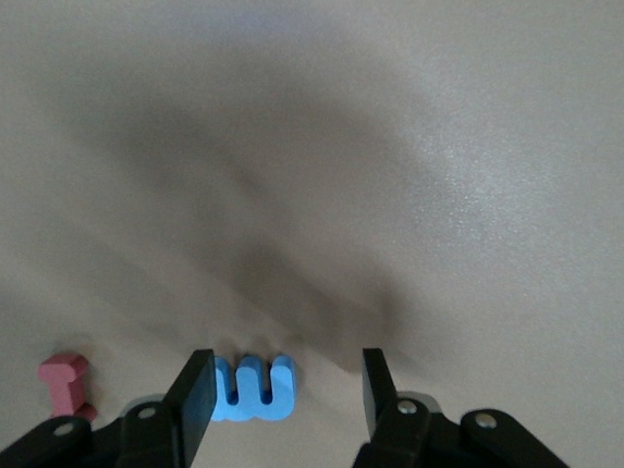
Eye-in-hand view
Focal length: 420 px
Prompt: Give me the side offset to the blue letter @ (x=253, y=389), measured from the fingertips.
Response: Maybe 0.5 in to the left.

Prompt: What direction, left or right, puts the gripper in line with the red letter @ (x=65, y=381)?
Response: That's left.

